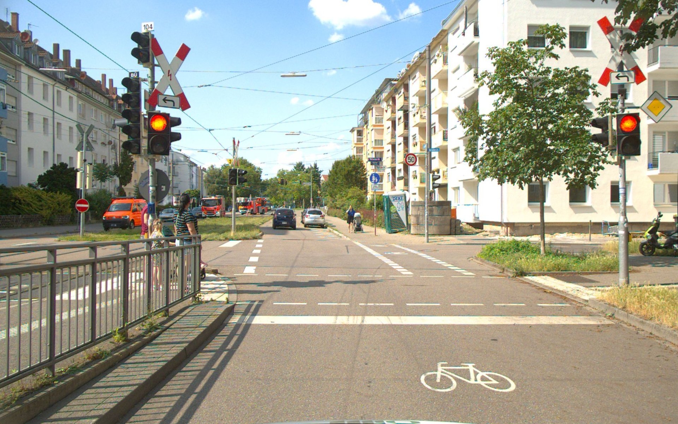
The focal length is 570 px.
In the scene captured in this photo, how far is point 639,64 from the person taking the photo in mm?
10376

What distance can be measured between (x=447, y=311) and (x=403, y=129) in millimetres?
51951

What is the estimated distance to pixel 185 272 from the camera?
7914mm

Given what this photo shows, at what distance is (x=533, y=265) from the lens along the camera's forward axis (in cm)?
1326

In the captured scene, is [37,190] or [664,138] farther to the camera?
[37,190]

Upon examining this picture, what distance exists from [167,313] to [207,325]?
0.69 metres

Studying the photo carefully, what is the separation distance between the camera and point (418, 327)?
7.20m

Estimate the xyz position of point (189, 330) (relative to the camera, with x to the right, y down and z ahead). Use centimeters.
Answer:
(-176, 132, 648)

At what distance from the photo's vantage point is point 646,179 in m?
32.4

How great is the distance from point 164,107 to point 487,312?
6.75 meters

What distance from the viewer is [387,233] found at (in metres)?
33.1

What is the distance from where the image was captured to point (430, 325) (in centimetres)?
734

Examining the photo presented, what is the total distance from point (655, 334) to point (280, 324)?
181 inches

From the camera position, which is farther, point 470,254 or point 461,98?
point 461,98

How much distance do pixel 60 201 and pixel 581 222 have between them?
125 feet

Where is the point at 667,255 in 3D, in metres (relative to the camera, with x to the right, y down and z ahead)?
(10.29, 1.43, 18.18)

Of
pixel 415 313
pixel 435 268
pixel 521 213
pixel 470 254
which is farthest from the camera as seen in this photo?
pixel 521 213

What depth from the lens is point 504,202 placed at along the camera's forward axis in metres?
32.1

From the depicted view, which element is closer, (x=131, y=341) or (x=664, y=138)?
(x=131, y=341)

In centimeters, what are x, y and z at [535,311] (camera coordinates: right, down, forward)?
(278, 142, 831)

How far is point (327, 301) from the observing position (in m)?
9.07

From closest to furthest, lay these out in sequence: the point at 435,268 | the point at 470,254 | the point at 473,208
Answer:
1. the point at 435,268
2. the point at 470,254
3. the point at 473,208

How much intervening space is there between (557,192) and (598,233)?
310 cm
